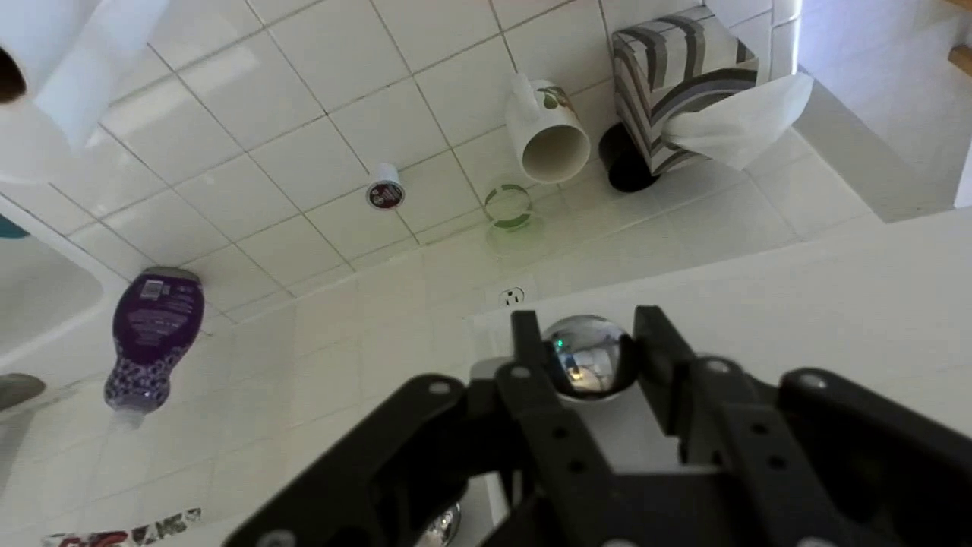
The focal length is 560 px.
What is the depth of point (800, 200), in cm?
64.2
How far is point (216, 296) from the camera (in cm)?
84.9
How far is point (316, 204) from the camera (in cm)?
74.7
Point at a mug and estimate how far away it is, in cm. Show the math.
Position in the image: (548, 135)
Edges: (514, 76), (568, 179)
Apparent size = sqrt((568 - 514)**2 + (179 - 76)**2) = 116 px
Real size ~ 13.3 cm
Distance = focal length * real size / apparent size = 560 * 13.3 / 116 = 64.2 cm
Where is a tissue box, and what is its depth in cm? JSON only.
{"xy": [686, 65], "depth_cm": 56.1}
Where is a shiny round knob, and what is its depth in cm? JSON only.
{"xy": [588, 377], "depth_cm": 16.0}
